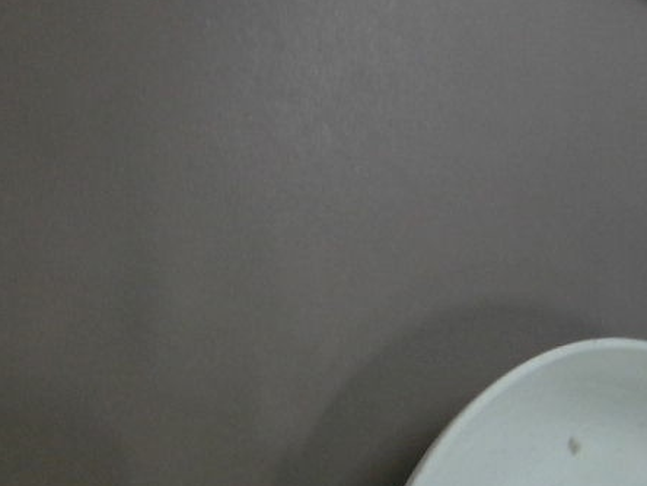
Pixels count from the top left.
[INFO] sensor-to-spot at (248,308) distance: 19.7 cm
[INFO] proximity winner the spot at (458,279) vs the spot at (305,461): the spot at (305,461)
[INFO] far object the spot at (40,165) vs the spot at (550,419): the spot at (550,419)
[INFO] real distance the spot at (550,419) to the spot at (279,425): 9.1 cm
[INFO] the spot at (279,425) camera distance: 19.2 cm
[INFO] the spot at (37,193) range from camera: 18.1 cm
